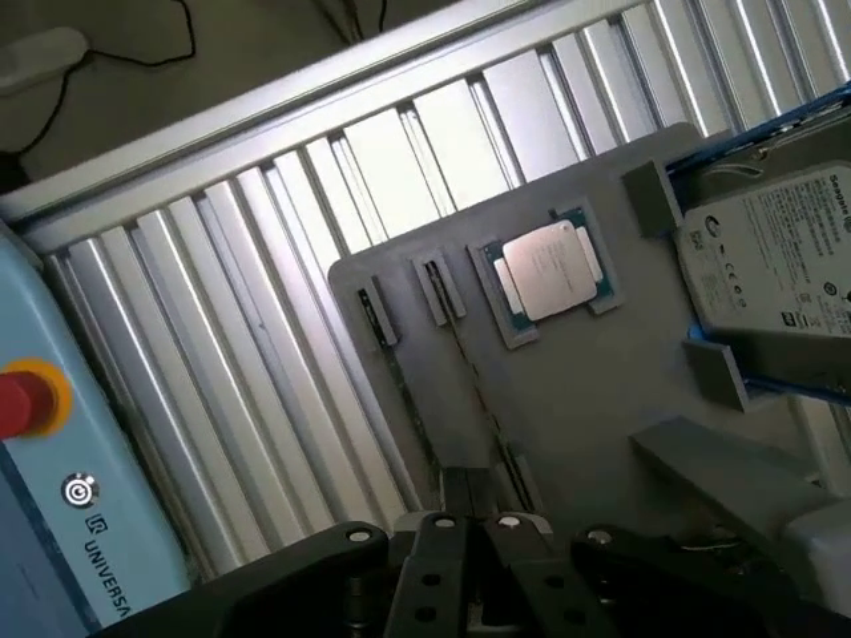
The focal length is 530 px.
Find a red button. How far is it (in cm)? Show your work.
Location: (28, 402)
Edges: (27, 372), (27, 432)
Apparent size = 432 - 372 = 60 px
Physical size ≈ 2.6 cm
Depth = focal length · physical size / apparent size = 530 · 2.6 / 60 = 23.0 cm
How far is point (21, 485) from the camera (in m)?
0.250
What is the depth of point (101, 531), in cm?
24.9
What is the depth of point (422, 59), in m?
0.281
